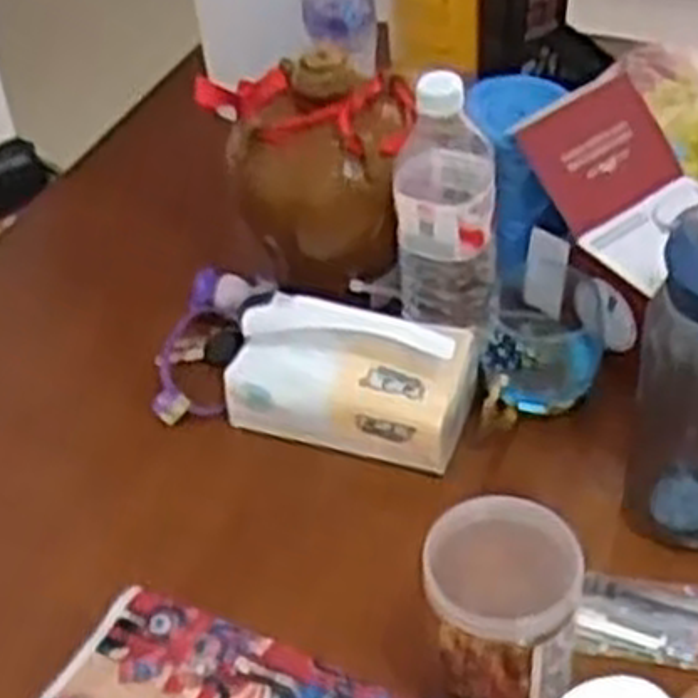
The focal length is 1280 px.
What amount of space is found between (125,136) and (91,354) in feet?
0.88

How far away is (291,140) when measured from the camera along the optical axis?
887 millimetres

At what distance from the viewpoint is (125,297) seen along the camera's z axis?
1.04m

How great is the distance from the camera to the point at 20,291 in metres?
1.02

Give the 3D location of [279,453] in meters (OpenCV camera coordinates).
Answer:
(-0.050, 0.075, 0.919)

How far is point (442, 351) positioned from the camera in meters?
0.85

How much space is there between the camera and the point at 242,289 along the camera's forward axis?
38.99 inches

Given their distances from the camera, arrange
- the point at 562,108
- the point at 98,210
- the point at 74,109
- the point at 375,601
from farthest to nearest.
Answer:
the point at 74,109, the point at 98,210, the point at 562,108, the point at 375,601

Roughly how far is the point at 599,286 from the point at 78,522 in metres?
0.40

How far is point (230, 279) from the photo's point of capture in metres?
0.99

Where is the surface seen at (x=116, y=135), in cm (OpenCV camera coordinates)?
(-21.3, -19.6, 117.0)

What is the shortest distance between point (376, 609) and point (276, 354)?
0.19 m

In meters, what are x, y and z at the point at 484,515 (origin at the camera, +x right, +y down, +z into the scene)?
(0.076, 0.094, 0.723)

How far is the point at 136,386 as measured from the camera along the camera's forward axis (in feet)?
3.18

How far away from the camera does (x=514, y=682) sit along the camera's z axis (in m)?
0.72

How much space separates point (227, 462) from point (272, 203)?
0.19m

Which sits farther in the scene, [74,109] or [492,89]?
[74,109]

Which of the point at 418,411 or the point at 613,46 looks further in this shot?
the point at 613,46

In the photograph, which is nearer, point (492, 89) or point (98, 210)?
point (492, 89)

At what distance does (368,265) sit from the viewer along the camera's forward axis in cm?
95.9

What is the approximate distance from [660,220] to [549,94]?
135mm

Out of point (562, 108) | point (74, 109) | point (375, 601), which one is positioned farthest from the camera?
point (74, 109)

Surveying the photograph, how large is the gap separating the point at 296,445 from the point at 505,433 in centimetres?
14.9
